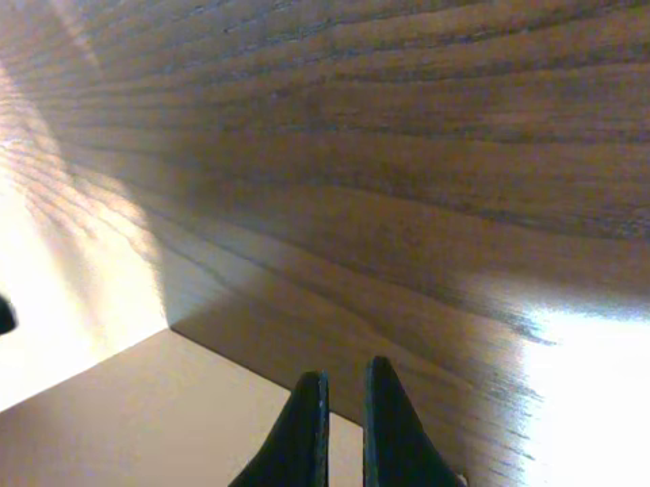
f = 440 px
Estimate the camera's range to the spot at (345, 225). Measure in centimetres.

12.2

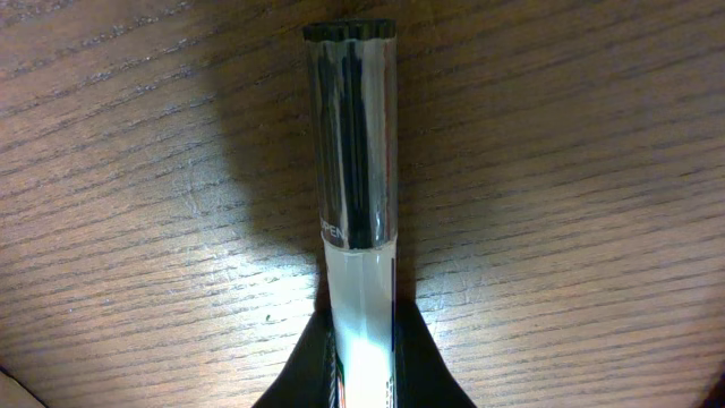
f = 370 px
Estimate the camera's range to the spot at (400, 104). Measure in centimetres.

7.0

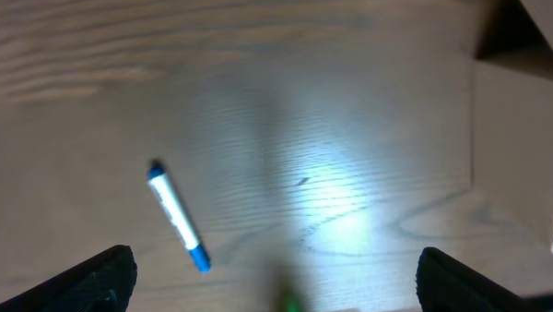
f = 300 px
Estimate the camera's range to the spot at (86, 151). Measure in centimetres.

28.7

